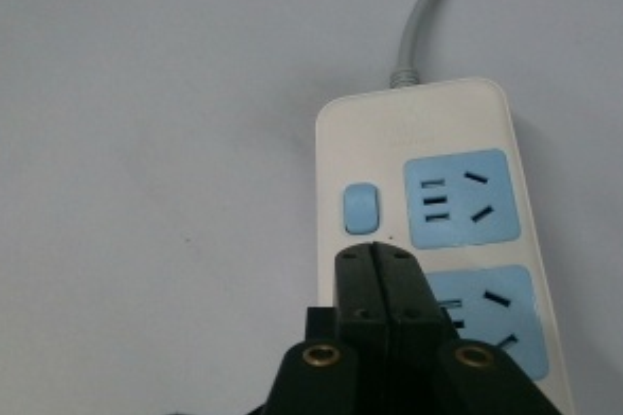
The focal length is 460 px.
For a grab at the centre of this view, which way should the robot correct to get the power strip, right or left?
right
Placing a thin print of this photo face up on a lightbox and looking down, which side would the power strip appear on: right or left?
right
